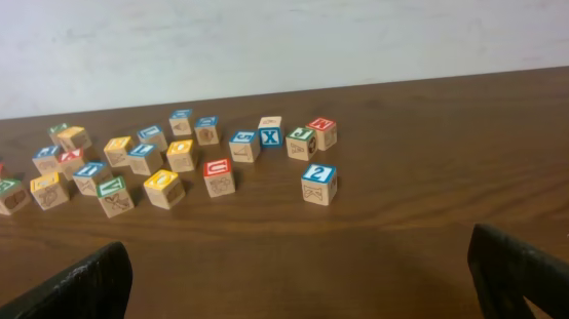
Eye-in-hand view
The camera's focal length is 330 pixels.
Given a maximum fingertip travel of 200 millimetres, is the green-edged block at (111, 186) out of reach of the gripper?

yes

which way would the yellow block at (163, 177) have to go, left or right, to be in the middle of the frame horizontally?

right

Looking at this image, if the gripper moves 110 millimetres forward, will the fingertips travel beyond the yellow block at (163, 177)?

no

